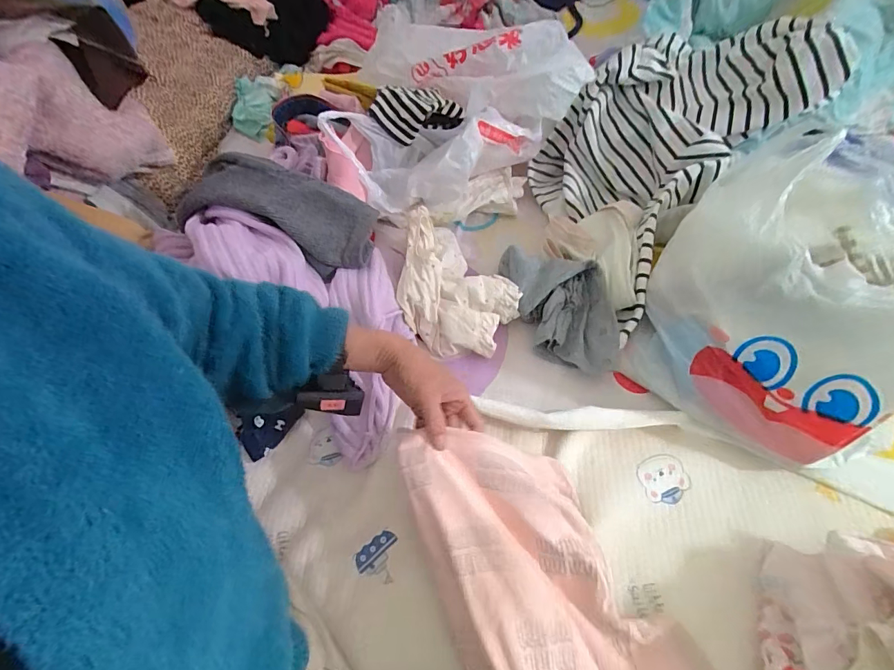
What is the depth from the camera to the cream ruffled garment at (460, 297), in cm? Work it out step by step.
Opposite edges: (406, 219), (518, 316)
Real size across the view ~ 22.0 cm
Size in pixels = sqrt((518 - 406)**2 + (316 - 219)**2) = 148 px
Focal length ~ 410 px
Depth = focal length * real size / size in pixels = 410 * 22.0 / 148 = 60.9 cm
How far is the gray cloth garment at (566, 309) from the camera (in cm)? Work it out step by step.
Opposite edges: (509, 247), (611, 370)
Real size across the view ~ 22.6 cm
Size in pixels = sqrt((611 - 509)**2 + (370 - 247)**2) = 160 px
Depth = focal length * real size / size in pixels = 410 * 22.6 / 160 = 57.9 cm
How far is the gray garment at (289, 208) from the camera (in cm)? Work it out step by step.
Opposite edges: (189, 189), (371, 255)
Real size across the view ~ 27.0 cm
Size in pixels = sqrt((371 - 189)**2 + (255 - 189)**2) = 194 px
Depth = focal length * real size / size in pixels = 410 * 27.0 / 194 = 57.1 cm
